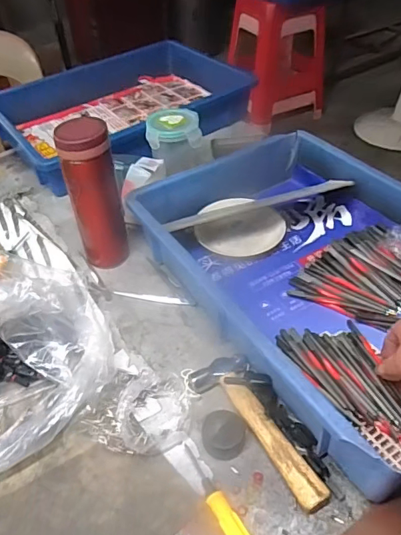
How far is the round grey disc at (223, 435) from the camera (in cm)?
41.5
